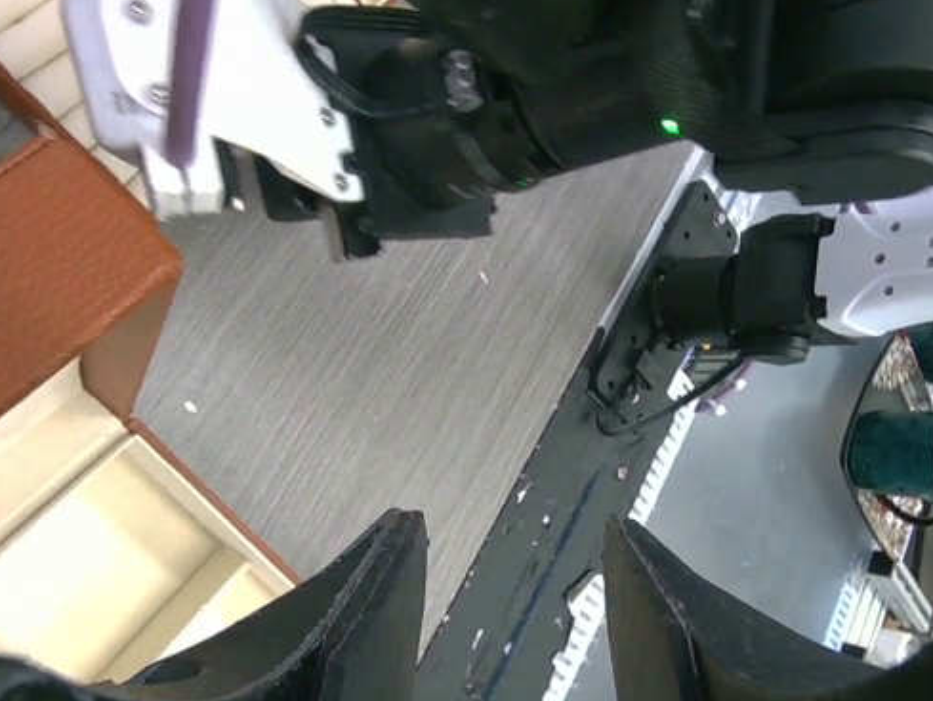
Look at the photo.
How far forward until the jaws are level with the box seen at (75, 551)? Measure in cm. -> 7.9
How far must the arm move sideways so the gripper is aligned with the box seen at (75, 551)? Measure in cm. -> left: 18.3
